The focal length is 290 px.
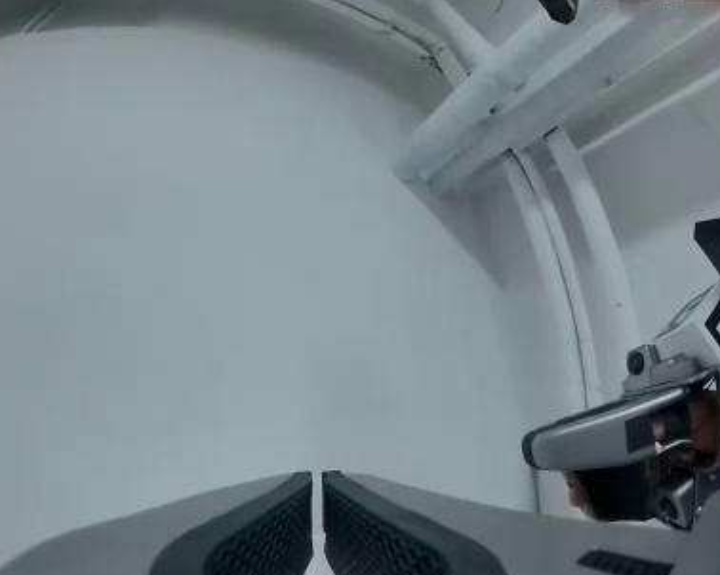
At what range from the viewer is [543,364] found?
1.16 meters

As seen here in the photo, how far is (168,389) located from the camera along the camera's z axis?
0.48m

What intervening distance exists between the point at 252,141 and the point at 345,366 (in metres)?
0.74

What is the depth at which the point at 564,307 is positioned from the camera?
89.2 cm

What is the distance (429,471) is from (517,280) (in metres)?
0.96

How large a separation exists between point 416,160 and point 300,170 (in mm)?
483

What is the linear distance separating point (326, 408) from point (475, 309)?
0.76 m

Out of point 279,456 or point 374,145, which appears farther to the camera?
point 374,145

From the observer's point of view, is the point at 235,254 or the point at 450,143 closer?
the point at 235,254

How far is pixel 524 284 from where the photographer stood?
1.28 meters

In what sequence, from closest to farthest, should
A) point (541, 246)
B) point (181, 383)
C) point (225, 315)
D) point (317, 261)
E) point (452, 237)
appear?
point (181, 383), point (225, 315), point (317, 261), point (541, 246), point (452, 237)

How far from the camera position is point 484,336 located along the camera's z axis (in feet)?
3.69

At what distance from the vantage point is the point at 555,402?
42.80 inches

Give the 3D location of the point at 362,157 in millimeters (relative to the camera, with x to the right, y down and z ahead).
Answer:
(18, -506, 1092)

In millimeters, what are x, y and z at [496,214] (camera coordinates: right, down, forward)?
(696, -383, 1436)

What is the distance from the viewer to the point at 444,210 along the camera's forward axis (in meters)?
1.27

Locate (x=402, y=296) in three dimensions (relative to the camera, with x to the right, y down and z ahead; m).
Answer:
(0.139, 0.026, 0.936)

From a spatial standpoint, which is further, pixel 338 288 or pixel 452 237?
pixel 452 237

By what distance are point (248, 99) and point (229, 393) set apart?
0.97 m

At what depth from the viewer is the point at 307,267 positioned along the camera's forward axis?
2.538 feet

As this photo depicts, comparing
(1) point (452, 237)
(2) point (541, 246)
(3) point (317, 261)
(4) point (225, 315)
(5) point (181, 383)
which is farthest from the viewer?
(1) point (452, 237)

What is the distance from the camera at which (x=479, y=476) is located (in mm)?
861

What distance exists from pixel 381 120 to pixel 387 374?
1.13 metres
